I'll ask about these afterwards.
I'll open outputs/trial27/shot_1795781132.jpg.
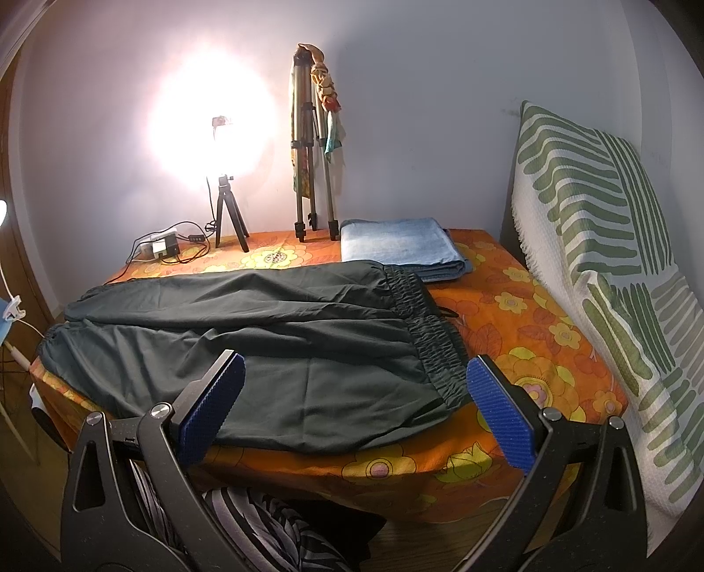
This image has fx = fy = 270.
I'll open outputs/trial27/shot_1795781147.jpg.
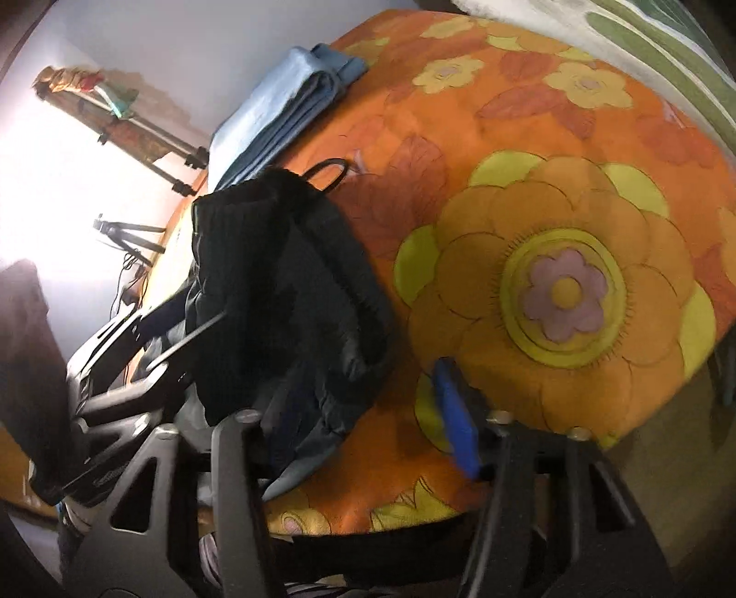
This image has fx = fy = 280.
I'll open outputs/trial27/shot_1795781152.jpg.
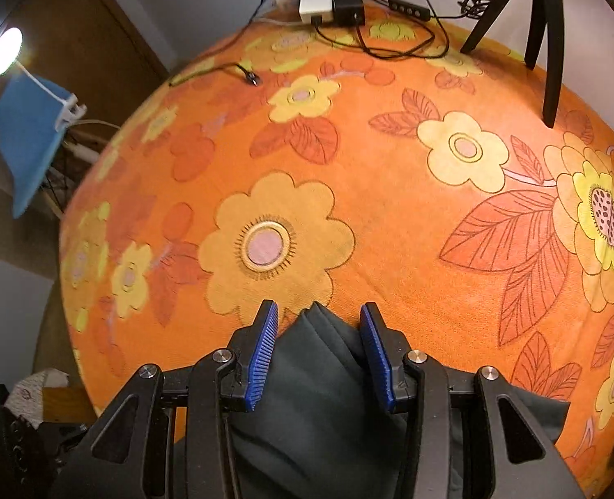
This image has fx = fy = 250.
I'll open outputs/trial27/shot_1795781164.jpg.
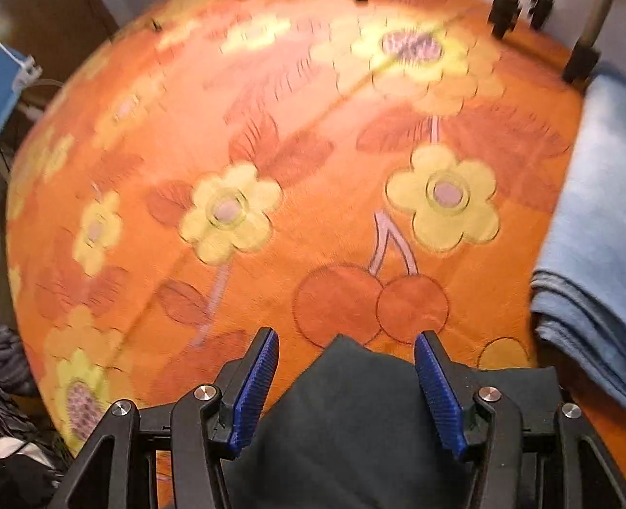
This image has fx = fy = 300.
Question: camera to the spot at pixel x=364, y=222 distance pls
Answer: around 15.7 centimeters

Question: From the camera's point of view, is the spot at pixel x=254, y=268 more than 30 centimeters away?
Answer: nope

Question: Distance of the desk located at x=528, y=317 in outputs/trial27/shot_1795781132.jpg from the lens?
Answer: around 39.2 centimeters

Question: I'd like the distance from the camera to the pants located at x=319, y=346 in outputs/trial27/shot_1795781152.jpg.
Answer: around 11.5 centimeters

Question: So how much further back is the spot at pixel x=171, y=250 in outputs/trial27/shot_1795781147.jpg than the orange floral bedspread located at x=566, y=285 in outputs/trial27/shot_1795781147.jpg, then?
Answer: around 34.8 centimeters

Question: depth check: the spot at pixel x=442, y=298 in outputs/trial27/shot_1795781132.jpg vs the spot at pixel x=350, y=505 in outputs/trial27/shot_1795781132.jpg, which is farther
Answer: the spot at pixel x=442, y=298 in outputs/trial27/shot_1795781132.jpg

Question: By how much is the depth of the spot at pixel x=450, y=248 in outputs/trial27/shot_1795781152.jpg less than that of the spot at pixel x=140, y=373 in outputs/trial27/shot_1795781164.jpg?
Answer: 3.3 centimeters

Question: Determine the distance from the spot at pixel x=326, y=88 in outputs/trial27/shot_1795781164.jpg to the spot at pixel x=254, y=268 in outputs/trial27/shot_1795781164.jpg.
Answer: around 13.5 centimeters

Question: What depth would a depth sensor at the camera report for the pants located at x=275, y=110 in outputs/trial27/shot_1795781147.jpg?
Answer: around 24.5 centimeters

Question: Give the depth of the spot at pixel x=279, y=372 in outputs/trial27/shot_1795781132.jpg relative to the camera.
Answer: around 31.1 centimeters

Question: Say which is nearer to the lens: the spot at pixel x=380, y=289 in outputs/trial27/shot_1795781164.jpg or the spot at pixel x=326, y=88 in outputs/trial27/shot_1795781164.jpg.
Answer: the spot at pixel x=380, y=289 in outputs/trial27/shot_1795781164.jpg

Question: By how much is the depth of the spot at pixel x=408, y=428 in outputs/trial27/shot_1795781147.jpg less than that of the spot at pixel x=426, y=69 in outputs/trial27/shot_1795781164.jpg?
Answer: 6.0 centimeters

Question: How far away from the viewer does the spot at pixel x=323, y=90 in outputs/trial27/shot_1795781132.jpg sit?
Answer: around 48.7 centimeters

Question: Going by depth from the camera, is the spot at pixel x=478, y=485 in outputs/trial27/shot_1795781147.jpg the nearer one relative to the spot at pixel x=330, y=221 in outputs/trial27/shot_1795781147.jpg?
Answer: yep

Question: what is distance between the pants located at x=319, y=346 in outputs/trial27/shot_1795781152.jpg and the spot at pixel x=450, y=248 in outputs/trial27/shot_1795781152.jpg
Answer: around 8.9 centimeters

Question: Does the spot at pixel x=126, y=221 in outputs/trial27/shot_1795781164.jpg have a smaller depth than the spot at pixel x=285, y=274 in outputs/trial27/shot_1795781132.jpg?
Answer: yep

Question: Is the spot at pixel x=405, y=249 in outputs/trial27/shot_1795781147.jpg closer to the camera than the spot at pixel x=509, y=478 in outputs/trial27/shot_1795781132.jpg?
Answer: yep

